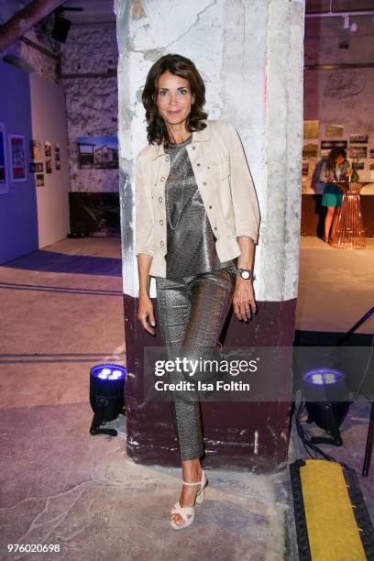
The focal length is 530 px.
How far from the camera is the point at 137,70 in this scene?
231 centimetres

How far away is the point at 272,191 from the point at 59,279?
5180mm

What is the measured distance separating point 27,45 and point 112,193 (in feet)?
10.5

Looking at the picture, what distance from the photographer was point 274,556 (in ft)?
6.57

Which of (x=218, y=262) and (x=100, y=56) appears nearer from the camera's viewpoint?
(x=218, y=262)

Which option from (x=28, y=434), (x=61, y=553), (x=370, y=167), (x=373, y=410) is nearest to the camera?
(x=61, y=553)

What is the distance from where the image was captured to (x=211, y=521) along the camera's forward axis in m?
2.20

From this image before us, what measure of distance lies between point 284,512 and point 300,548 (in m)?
0.26

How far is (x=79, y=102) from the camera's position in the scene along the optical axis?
10.9m

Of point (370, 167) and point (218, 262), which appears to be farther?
point (370, 167)

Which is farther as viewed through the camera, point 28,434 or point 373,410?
point 28,434

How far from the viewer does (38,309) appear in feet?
18.1

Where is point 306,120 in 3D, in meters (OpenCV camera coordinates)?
(2.41, -3.23, 10.69)

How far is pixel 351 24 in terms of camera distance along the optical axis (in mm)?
9703

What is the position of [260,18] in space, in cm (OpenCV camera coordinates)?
(31, -109, 220)

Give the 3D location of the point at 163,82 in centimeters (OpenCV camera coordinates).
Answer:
(-9, -77, 206)

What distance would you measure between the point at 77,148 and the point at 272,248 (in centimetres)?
949

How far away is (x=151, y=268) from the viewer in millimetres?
2168

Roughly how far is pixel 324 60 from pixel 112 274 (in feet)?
21.1

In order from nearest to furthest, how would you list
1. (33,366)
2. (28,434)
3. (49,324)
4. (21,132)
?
(28,434)
(33,366)
(49,324)
(21,132)

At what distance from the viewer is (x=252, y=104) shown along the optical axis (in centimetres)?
227

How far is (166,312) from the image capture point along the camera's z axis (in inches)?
85.3

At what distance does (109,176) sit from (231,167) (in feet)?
31.0
